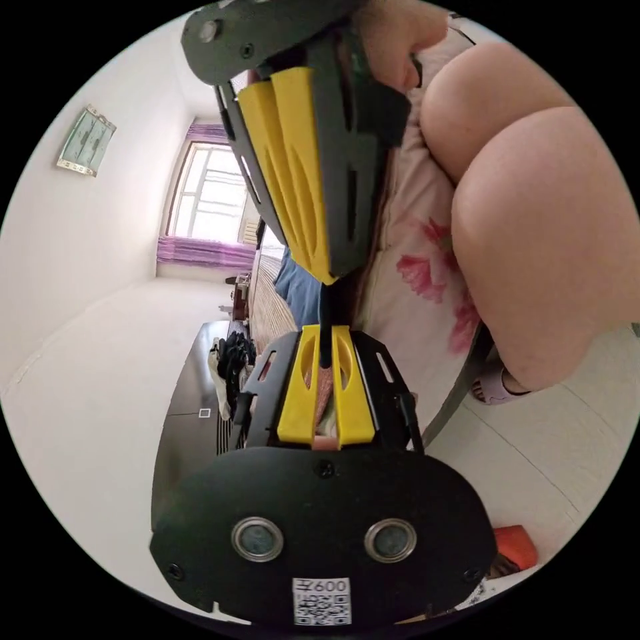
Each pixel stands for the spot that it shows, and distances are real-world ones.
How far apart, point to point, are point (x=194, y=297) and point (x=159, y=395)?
About 257.8 centimetres, straight-line.
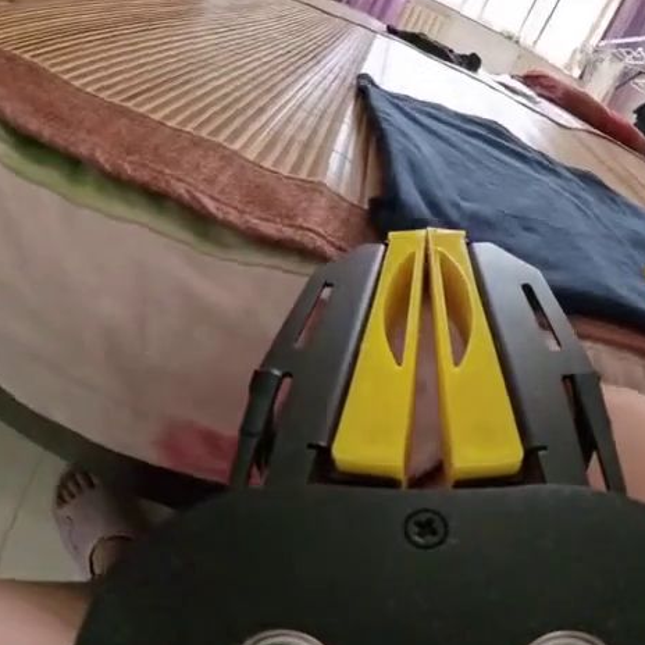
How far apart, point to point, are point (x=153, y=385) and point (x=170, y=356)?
About 3.1 centimetres, straight-line.
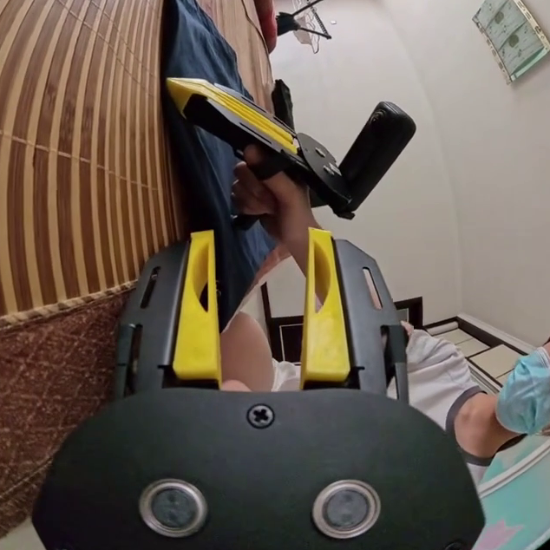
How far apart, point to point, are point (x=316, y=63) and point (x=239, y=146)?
About 424.1 centimetres, straight-line.
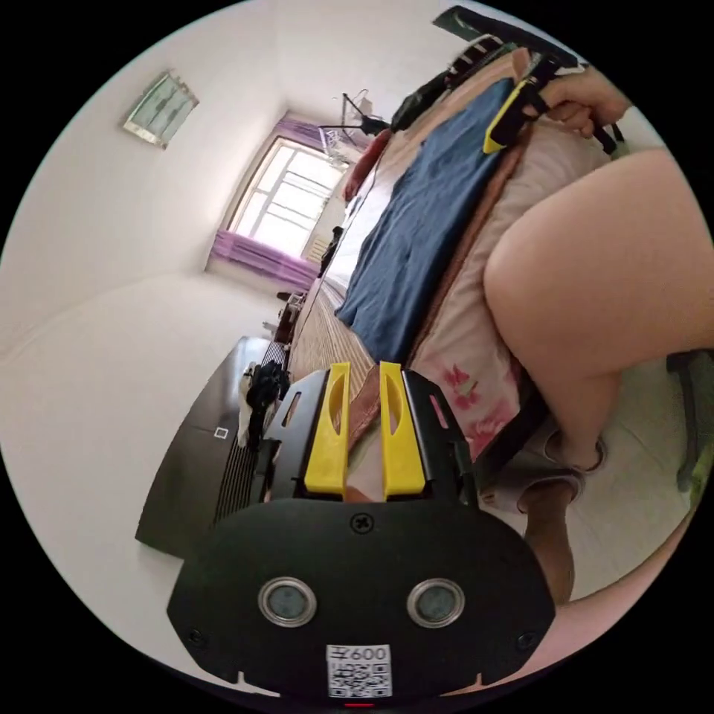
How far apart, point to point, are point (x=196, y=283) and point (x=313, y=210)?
About 297.9 centimetres, straight-line.
